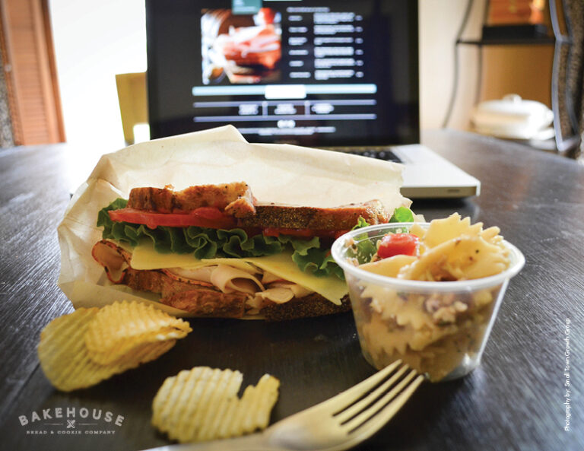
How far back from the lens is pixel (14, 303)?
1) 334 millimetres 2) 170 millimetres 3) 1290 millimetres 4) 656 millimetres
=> 1
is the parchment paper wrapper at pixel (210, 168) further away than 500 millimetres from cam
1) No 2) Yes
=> 1
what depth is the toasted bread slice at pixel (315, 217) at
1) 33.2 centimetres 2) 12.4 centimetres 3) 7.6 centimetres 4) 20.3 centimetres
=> 1
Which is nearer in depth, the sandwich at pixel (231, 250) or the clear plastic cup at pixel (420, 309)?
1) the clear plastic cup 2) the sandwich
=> 1
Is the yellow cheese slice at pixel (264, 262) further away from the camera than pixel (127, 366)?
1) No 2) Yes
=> 2
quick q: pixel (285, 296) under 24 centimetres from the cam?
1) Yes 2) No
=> 2
